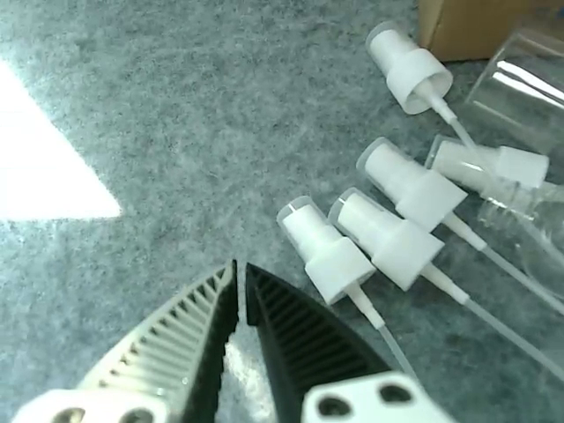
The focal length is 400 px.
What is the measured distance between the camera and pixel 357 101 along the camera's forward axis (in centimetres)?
16.6

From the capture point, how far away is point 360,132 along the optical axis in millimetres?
162

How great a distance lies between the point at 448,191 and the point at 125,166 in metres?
0.13

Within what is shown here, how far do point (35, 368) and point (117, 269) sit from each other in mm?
52

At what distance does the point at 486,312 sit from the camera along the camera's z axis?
0.14 metres

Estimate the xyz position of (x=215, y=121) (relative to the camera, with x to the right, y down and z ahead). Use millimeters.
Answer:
(-29, -41, 176)

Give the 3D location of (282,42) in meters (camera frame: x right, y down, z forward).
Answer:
(0.001, -0.078, 0.180)

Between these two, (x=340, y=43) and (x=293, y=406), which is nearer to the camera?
(x=293, y=406)

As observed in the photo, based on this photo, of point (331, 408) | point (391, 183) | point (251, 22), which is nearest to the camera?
point (331, 408)

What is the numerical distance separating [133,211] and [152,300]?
0.130ft

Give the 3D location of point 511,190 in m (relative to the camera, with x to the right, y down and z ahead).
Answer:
(0.081, -0.008, 0.141)

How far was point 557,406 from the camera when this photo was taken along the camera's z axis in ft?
0.42

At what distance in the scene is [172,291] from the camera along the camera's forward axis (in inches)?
6.28

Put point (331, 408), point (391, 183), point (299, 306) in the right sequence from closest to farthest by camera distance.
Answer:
point (331, 408), point (299, 306), point (391, 183)

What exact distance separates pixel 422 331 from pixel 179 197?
109mm

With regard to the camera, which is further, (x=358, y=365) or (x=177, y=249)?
(x=177, y=249)

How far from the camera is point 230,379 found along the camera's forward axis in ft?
0.48

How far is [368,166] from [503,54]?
6.6 centimetres

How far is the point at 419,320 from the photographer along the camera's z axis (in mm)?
141

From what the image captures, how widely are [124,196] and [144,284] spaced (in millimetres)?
40

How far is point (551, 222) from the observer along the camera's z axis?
14.1 centimetres

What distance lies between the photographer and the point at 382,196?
6.06 inches

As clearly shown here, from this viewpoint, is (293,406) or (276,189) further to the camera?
(276,189)
